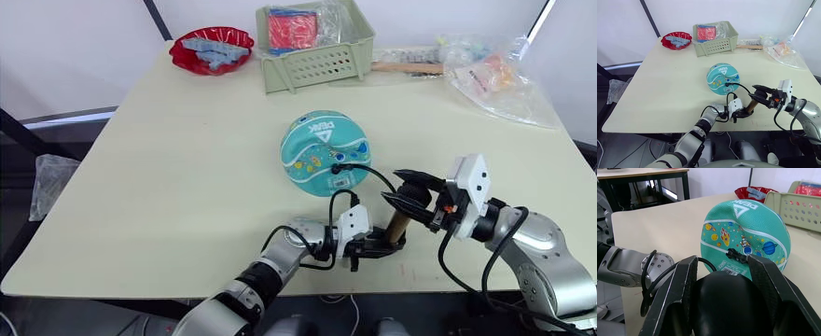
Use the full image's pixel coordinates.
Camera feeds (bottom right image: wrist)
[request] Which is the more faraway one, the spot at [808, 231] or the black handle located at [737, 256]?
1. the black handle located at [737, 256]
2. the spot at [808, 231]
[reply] 2
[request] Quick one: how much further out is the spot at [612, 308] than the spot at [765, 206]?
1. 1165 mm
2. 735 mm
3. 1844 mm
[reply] 2
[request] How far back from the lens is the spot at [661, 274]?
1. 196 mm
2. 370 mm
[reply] 1
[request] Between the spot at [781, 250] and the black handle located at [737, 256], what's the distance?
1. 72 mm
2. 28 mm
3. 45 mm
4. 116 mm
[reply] 1
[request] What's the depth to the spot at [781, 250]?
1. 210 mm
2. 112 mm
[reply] 1
